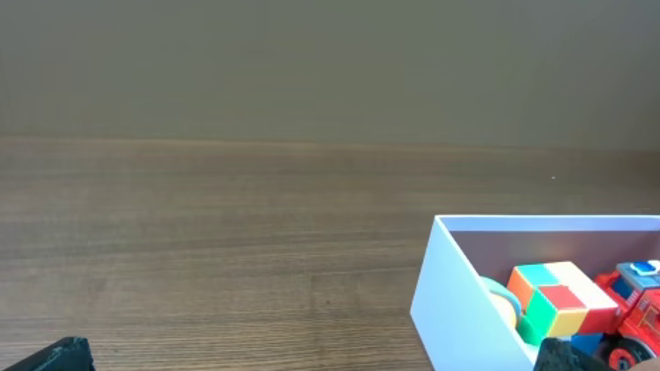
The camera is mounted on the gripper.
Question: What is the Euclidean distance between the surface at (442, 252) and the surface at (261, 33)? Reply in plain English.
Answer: The vector from the surface at (442, 252) to the surface at (261, 33) has a length of 0.367 metres.

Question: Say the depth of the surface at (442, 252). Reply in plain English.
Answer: Looking through the camera, the surface at (442, 252) is about 0.303 metres away.

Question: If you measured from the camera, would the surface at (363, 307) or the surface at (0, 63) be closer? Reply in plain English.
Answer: Of the surface at (363, 307) and the surface at (0, 63), the shallower in depth is the surface at (363, 307).

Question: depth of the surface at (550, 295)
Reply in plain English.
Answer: The z-distance from the camera to the surface at (550, 295) is 0.318 metres.

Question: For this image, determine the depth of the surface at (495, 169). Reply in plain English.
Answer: The surface at (495, 169) appears at a camera distance of 0.619 metres.

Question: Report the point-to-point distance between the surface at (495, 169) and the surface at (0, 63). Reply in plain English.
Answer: distance from the surface at (495, 169) to the surface at (0, 63) is roughly 0.616 metres

